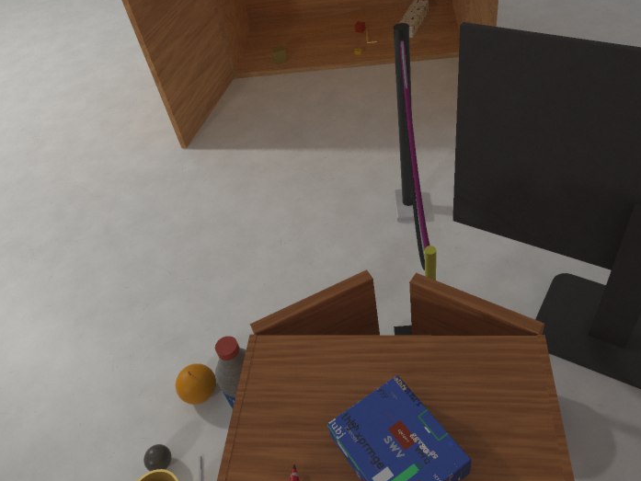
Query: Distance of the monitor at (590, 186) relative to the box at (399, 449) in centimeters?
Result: 48.5 centimetres.
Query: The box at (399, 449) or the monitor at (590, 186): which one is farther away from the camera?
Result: The monitor.
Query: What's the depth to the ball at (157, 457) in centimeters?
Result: 82.2 centimetres.
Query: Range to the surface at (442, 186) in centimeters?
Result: 118.5 centimetres.
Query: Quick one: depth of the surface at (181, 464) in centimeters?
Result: 84.8 centimetres.
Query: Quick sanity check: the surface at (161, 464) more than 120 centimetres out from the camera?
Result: No.
